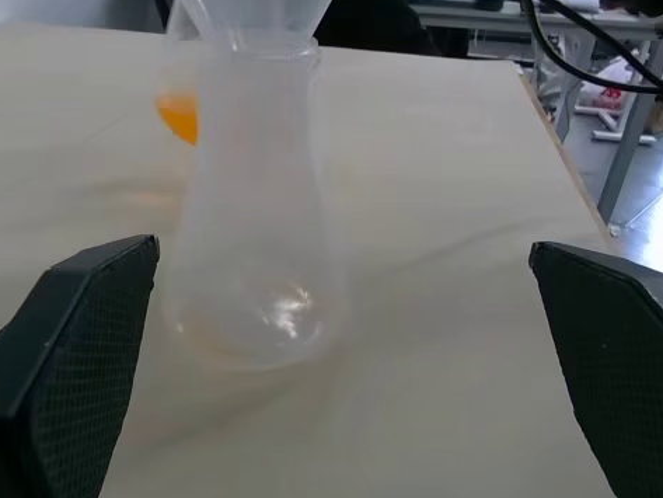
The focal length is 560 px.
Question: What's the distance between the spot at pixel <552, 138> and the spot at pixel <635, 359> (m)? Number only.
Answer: 0.472

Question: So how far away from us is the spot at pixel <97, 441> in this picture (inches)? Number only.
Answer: 2.8

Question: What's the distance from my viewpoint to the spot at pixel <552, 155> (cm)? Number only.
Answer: 46.5

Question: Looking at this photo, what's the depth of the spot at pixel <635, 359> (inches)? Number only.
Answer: 2.9

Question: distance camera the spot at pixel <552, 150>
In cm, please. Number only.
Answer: 47.4

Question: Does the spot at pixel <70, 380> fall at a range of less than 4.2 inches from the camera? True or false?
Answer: true

